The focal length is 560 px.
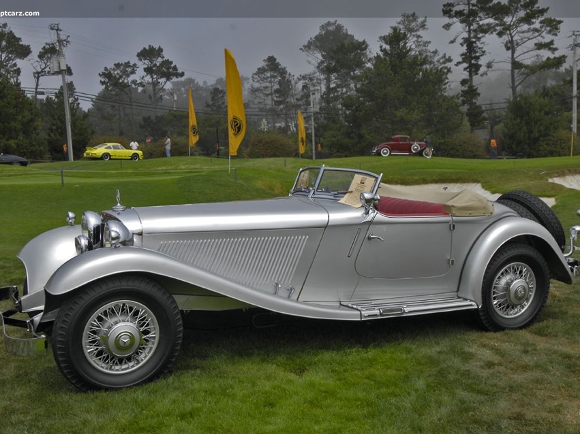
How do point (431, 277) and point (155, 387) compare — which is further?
point (431, 277)

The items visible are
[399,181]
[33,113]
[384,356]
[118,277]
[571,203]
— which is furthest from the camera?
[33,113]

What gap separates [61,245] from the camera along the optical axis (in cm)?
477

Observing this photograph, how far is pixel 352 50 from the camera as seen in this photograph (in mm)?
70179

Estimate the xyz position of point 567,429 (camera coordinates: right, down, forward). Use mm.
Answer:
(1585, 1217, 3218)

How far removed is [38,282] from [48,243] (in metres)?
0.45

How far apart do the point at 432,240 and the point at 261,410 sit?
2.20m

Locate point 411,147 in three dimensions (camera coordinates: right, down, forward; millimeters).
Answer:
(9966, -5654, 45832)

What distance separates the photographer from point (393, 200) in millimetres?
5092

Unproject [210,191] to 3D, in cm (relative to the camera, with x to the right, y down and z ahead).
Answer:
(-259, -84, 1826)

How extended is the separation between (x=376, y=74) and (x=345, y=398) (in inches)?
2207

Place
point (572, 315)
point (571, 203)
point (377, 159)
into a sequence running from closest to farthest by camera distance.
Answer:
point (572, 315), point (571, 203), point (377, 159)

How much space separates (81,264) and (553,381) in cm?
331

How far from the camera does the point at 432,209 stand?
487cm

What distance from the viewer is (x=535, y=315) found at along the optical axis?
5138mm

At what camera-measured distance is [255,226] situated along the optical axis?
14.1 ft

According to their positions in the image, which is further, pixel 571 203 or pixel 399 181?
pixel 399 181

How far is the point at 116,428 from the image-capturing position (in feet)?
10.6

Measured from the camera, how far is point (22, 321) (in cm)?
412

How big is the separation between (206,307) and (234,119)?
43.9 ft

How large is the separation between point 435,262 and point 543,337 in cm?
115

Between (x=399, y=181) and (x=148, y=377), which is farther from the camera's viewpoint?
(x=399, y=181)

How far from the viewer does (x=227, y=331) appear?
199 inches
